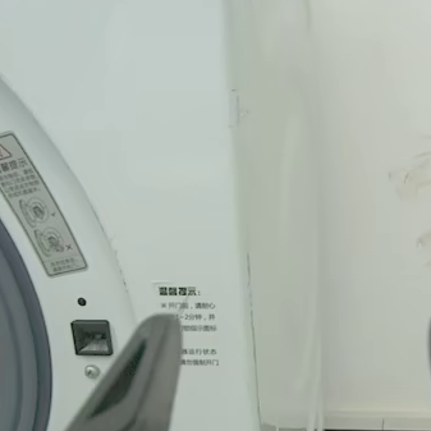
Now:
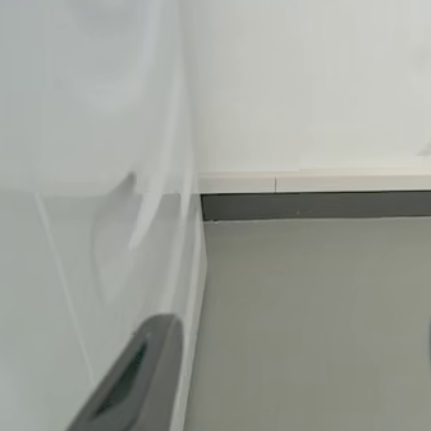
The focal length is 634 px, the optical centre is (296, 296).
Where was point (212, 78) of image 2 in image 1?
[337, 340]
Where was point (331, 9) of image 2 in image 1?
out of view
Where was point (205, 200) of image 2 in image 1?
out of view
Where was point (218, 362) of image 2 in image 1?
out of view
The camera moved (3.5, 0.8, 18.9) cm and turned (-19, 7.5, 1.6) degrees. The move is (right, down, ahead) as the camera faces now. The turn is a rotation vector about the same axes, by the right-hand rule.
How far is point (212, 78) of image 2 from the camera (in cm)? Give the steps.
In image 1: (337, 340)
Lens distortion: small
Without the rotation = (337, 340) rotated by (19, -7.5, -1.6) degrees = (251, 125)
Shift in y = 125 - 78 = 47 px
Pixels from centre = 125 - 296 = -171 px
Depth = (focal length · move down - pixels from centre · move ahead) / shift = (634 · 0.8 - (-171) · 18.9) / 47 = (507.2 - (-3231.9)) / 47 = 3739.1 / 47 = 79.6 cm
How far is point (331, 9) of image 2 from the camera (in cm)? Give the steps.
In image 1: out of view, so can't triangulate
Estimated depth ≈ 74.7 cm
